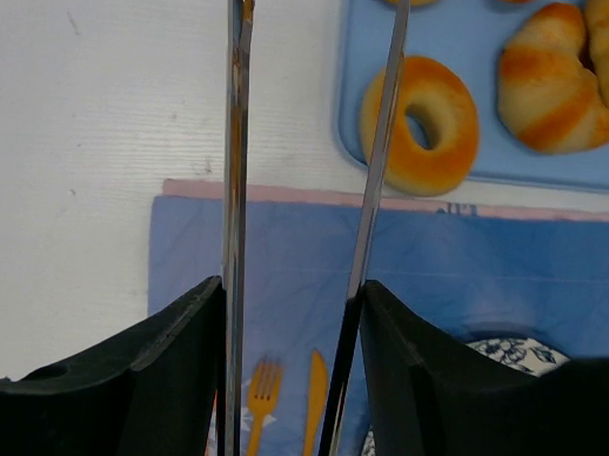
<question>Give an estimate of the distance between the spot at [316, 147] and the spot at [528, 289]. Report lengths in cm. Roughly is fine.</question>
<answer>Approximately 20 centimetres.</answer>
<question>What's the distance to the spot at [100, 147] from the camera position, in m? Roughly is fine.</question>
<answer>Approximately 0.32 metres.</answer>
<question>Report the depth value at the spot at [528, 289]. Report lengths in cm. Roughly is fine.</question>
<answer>Approximately 37 centimetres.</answer>
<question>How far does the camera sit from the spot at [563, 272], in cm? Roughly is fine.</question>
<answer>Approximately 37 centimetres.</answer>
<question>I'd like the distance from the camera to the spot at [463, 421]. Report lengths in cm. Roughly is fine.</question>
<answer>Approximately 5 centimetres.</answer>
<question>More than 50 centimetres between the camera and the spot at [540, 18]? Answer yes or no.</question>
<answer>No.</answer>
